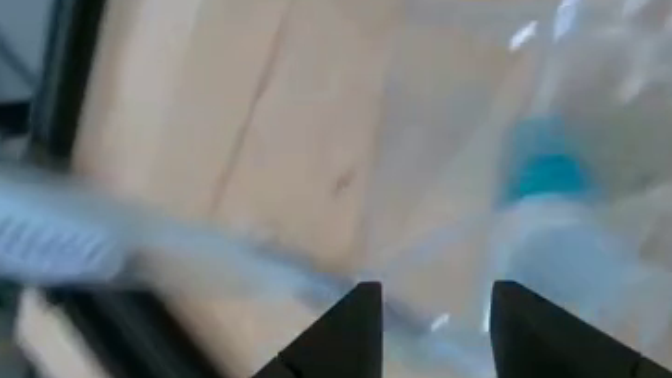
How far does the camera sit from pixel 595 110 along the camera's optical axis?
0.182 m

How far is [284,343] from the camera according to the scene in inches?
12.56

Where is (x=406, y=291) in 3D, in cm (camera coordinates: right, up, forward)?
(3.0, -4.4, 25.2)

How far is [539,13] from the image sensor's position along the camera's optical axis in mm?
186

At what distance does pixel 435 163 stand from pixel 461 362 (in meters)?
0.084

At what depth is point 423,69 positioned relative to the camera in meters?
0.219

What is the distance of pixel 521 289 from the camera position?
0.099 metres

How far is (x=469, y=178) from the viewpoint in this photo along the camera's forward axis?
0.219 metres

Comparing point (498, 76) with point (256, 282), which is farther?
point (256, 282)

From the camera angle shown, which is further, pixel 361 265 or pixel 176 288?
pixel 176 288

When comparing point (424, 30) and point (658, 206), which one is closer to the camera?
point (658, 206)

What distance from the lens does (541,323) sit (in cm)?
8.4

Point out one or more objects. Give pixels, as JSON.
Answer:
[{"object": "wrapped toothbrush", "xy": [58, 236]}]

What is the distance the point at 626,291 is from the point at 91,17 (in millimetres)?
300

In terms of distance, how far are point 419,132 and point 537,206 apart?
0.056 m

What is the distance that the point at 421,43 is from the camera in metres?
0.216

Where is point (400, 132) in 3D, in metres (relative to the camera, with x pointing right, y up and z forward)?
(0.026, 0.022, 0.233)

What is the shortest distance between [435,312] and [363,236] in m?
0.045
